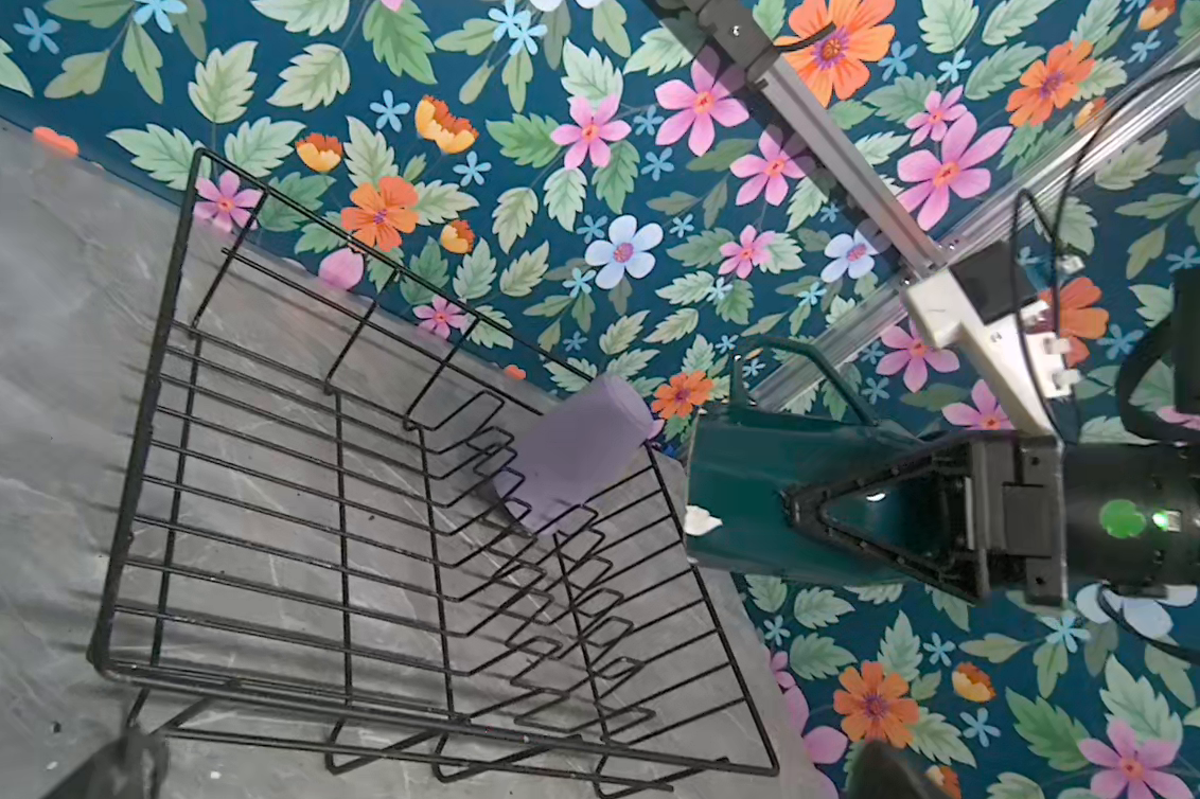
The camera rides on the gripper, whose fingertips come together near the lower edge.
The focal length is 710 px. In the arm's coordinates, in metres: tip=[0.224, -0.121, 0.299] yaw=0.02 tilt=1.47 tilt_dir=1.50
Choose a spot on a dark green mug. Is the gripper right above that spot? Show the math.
Dark green mug: at (737, 467)
Spot straight below the gripper: below the picture
Offset right in the picture ≈ 0.181 m
Offset up in the picture ≈ 0.217 m
Picture right, in the arm's axes = (cos(yaw), sin(yaw)) = (cos(0.02), sin(0.02)) = (1.000, 0.020)
Picture up, in the arm's axes = (-sin(yaw), cos(yaw)) = (-0.020, 1.000)
Move = offset right × picture right + offset up × picture up = 0.181 × (1.000, 0.020) + 0.217 × (-0.020, 1.000) = (0.177, 0.221) m
Target = tip + move = (0.224, -0.121) + (0.177, 0.221) = (0.401, 0.100) m
Distance to move = √(0.177² + 0.221²) = 0.283 m
Lined up (within 0.02 m)? 0.283 ≥ 0.02, so no
